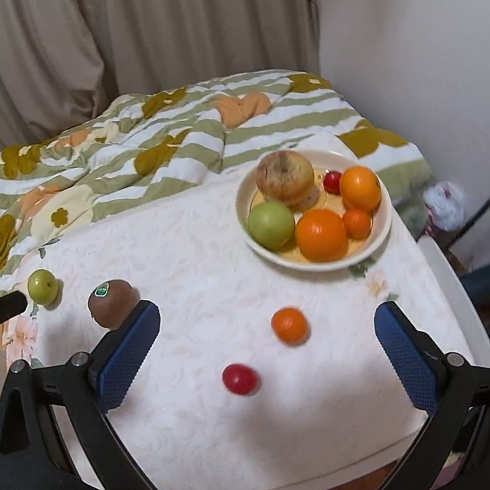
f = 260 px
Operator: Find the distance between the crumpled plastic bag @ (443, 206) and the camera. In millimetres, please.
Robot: 652 mm
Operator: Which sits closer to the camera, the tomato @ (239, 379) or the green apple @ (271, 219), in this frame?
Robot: the tomato
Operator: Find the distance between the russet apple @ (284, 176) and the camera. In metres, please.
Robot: 0.297 m
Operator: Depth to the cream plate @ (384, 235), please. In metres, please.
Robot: 0.268 m
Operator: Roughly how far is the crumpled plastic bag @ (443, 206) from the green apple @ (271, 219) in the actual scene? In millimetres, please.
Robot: 668 mm
